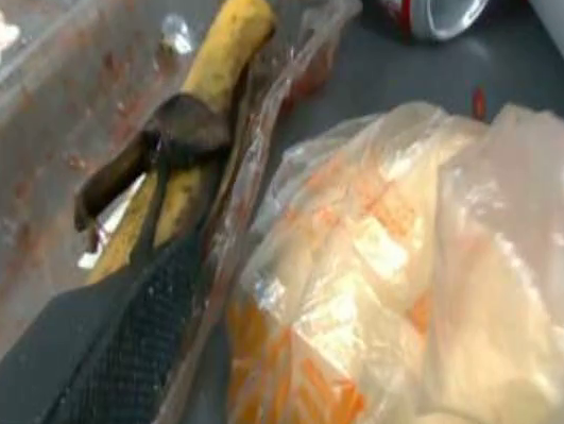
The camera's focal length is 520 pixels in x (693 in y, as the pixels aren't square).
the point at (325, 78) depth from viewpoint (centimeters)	21.1
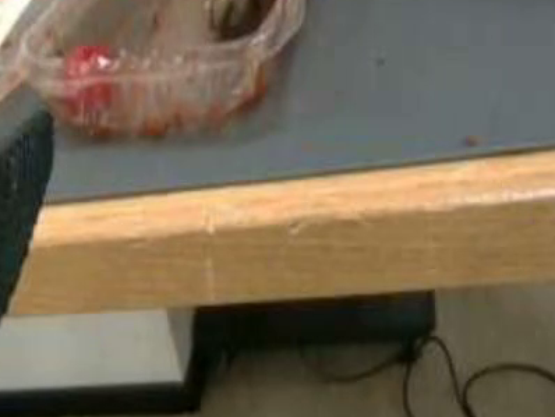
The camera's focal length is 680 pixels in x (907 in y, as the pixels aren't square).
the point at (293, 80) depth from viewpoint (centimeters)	23.7
